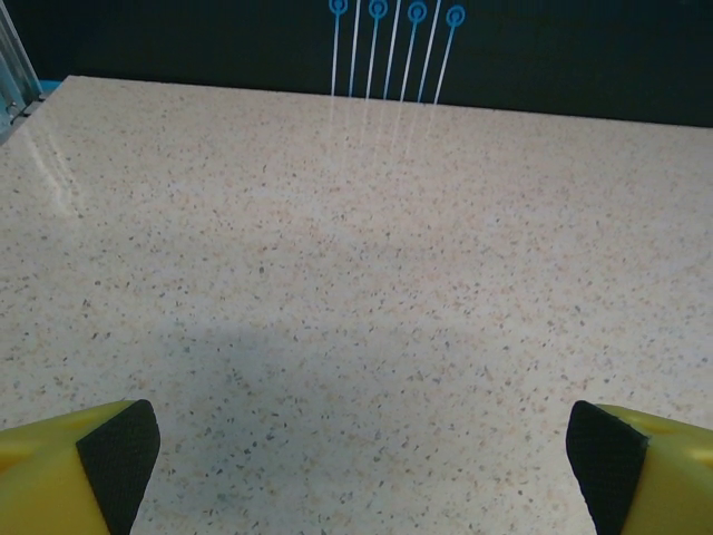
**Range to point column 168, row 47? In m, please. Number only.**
0.422

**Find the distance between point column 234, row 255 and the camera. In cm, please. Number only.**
29.1

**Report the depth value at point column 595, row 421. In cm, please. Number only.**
8.5

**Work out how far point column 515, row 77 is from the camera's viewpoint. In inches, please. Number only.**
17.6

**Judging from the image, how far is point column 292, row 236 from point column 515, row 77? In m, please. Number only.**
0.308

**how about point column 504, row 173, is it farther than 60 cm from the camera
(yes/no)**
no

